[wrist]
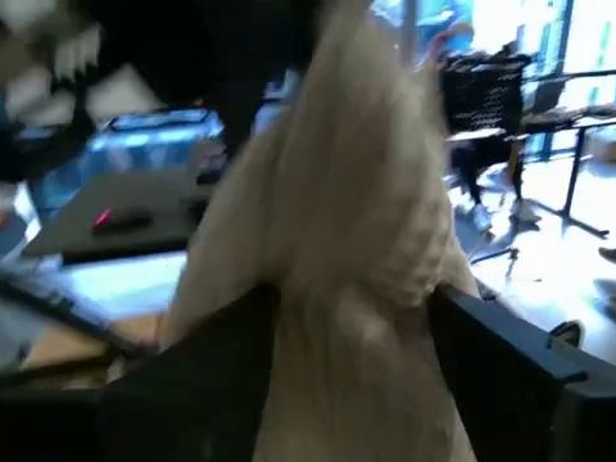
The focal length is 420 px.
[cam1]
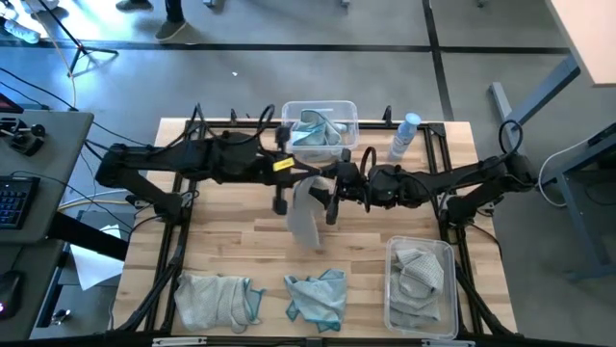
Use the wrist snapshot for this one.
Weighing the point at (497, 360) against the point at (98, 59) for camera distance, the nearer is the point at (497, 360).
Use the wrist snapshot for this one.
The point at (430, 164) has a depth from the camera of nine centimetres.
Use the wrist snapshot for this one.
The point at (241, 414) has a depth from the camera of eight centimetres.
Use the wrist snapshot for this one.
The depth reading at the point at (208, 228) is ten centimetres.
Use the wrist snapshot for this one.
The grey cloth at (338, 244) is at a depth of ten centimetres.
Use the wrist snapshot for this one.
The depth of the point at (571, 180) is three hundred three centimetres.
